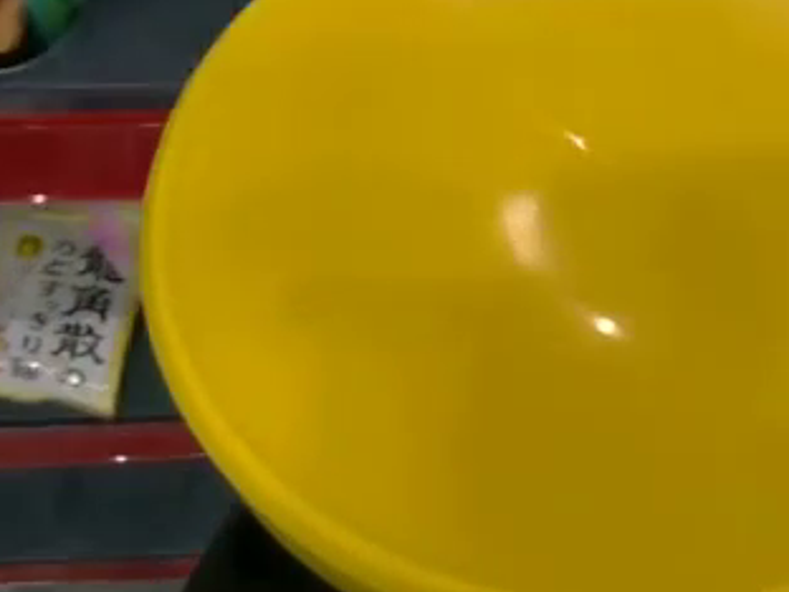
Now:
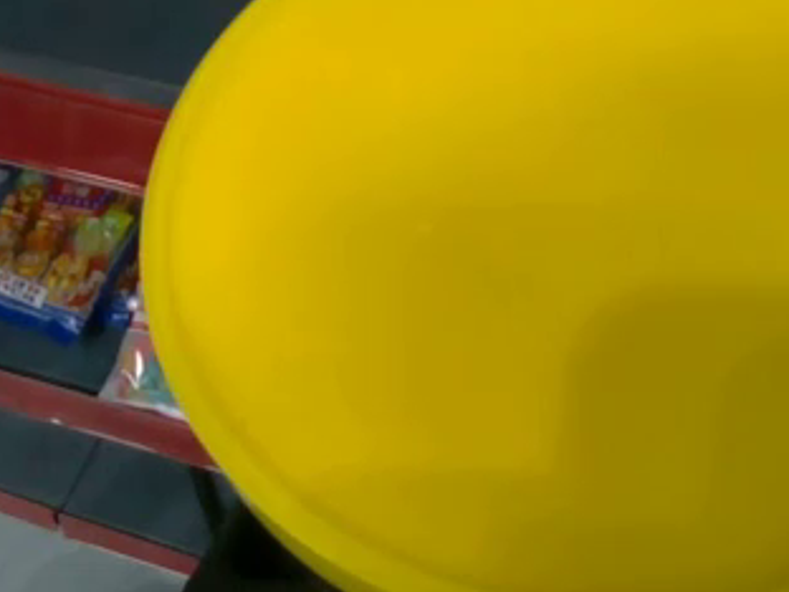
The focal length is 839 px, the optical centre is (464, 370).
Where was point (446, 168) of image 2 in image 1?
out of view
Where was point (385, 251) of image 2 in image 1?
out of view
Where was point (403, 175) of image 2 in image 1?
out of view
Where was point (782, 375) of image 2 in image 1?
out of view
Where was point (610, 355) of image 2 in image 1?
out of view
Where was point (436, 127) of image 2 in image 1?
out of view
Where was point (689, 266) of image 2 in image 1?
out of view
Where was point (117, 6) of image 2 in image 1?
out of view
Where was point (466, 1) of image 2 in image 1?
out of view
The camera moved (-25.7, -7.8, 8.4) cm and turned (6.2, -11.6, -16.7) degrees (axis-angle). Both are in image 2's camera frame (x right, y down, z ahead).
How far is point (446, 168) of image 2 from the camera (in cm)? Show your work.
Same point in image 1: out of view, so can't triangulate
Estimated depth ≈ 7.7 cm
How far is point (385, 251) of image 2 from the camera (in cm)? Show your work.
Same point in image 1: out of view, so can't triangulate
Estimated depth ≈ 7.4 cm
